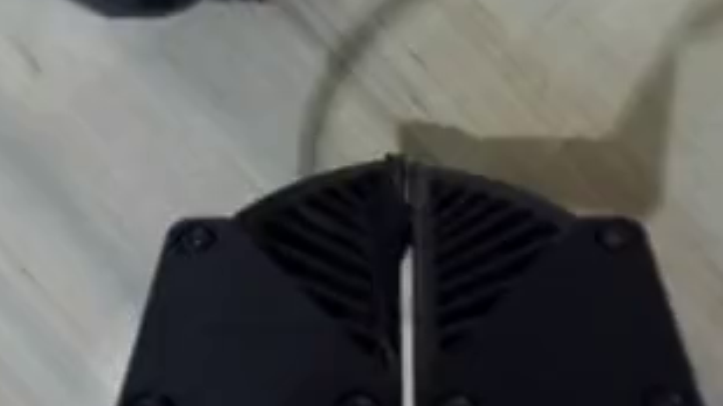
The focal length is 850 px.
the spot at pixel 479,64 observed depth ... 226 millimeters
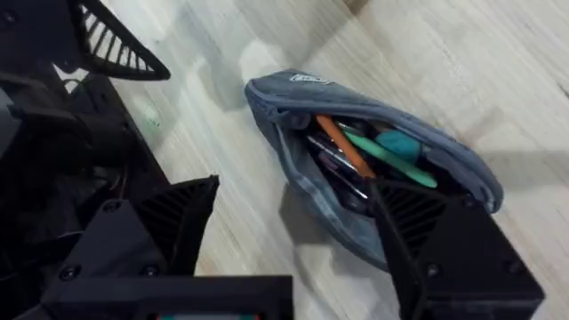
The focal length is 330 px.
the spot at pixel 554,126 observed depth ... 272 millimeters
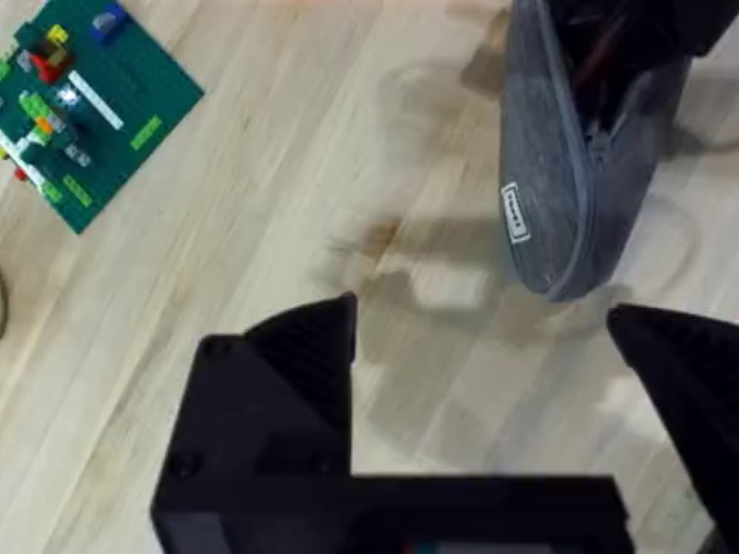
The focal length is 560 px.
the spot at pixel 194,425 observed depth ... 134 millimeters
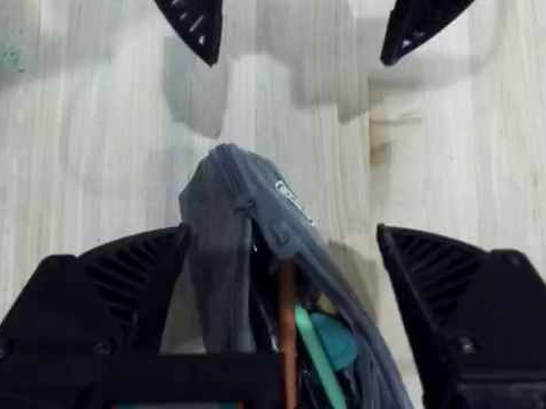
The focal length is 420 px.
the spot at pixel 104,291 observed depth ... 161 millimeters
